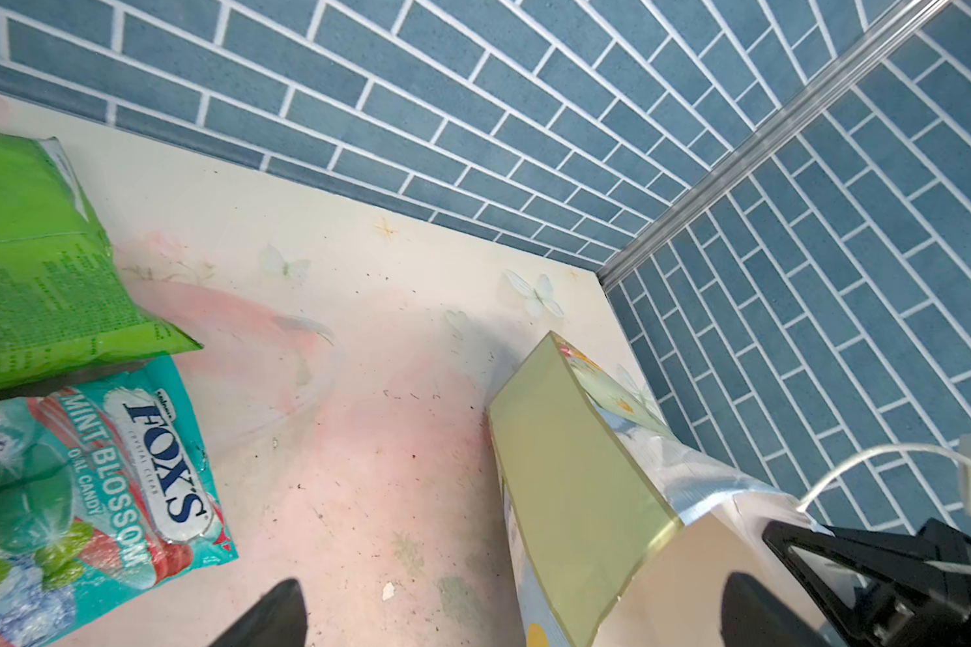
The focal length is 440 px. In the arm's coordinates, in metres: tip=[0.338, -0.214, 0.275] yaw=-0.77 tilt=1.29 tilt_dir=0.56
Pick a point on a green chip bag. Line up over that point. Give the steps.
Green chip bag: pixel (17, 307)
Spot straight below the gripper: below the image
Offset right in the image ≈ -0.161 m
Offset up in the image ≈ 0.140 m
Image right, in the arm's axes = (cos(yaw), sin(yaw)) = (cos(-0.77), sin(-0.77)) = (0.718, -0.696)
Image up, in the arm's axes = (-sin(yaw), cos(yaw)) = (0.696, 0.718)
Move = offset right × image right + offset up × image up = -0.161 × (0.718, -0.696) + 0.140 × (0.696, 0.718) = (-0.018, 0.213) m
Goal = tip + move = (0.338, -0.214) + (-0.018, 0.213) = (0.320, -0.001) m
Distance to move = √((-0.018)² + 0.213²) = 0.214 m
Lined up already (within 0.02 m)? 0.214 ≥ 0.02, so no
